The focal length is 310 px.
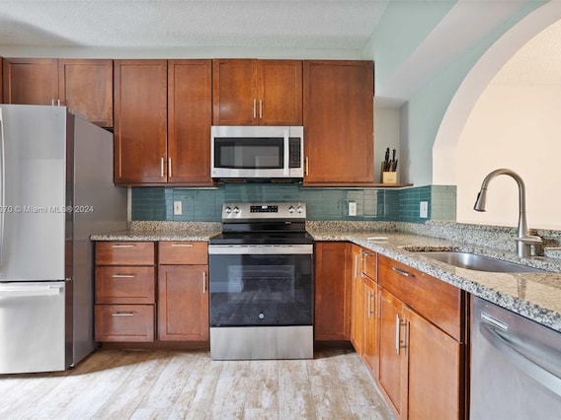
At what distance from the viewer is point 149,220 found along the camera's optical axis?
2.88 metres

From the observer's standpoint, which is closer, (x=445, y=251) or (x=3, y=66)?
(x=445, y=251)

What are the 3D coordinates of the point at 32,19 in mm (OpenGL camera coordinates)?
(-1906, 1466, -2434)

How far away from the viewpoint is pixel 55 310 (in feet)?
6.71

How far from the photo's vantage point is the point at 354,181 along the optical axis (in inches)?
103

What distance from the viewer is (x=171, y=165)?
2.60m

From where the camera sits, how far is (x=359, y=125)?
2.61 metres

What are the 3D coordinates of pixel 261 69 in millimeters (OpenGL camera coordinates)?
(-157, 1146, -2566)

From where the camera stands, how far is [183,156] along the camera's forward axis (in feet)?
8.54

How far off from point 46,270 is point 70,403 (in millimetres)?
814

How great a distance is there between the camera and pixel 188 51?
2.86 metres

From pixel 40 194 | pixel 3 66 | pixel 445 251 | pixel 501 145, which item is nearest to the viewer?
pixel 445 251

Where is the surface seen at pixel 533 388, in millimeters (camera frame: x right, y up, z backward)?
(563, -398, -695)

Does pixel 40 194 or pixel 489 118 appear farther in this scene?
pixel 489 118

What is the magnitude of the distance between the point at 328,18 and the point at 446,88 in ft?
3.35

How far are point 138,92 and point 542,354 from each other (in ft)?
9.44

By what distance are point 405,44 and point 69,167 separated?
7.53 ft

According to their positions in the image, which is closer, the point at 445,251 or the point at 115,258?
the point at 445,251

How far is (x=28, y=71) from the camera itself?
8.39 ft

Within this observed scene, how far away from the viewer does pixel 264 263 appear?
227cm

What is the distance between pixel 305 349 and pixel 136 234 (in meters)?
1.62

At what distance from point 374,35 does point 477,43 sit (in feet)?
3.18

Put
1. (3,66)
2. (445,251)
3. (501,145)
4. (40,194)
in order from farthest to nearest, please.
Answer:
(501,145), (3,66), (40,194), (445,251)
